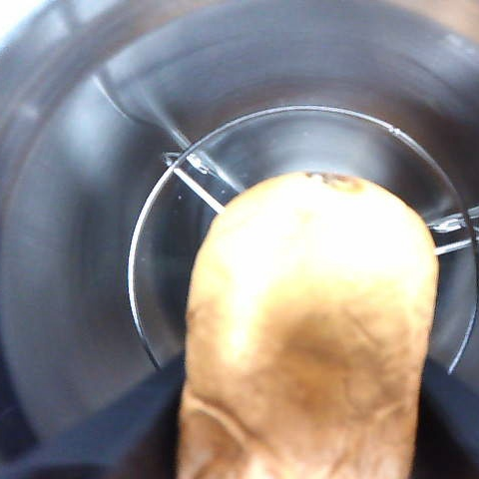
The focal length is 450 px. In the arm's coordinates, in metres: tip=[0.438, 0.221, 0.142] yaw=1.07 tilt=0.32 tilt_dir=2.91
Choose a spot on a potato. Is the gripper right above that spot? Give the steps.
Potato: pixel (309, 329)
Going straight down, the gripper lands at: (301, 346)
Offset right in the picture: about 0.005 m
Offset up in the picture: about 0.019 m
Picture right, in the arm's axes = (cos(yaw), sin(yaw)) = (cos(1.07), sin(1.07)) = (0.480, 0.877)
Picture up, in the arm's axes = (-sin(yaw), cos(yaw)) = (-0.877, 0.480)
Move = offset right * picture right + offset up * picture up = 0.005 * (0.480, 0.877) + 0.019 * (-0.877, 0.480) = (-0.014, 0.014) m
New position = tip + move = (0.438, 0.221) + (-0.014, 0.014) = (0.424, 0.235) m
Length of the move = sqrt((-0.014)^2 + 0.014^2) = 0.01980 m
Lined up (within 0.02 m)? 0.01980 < 0.02, so yes
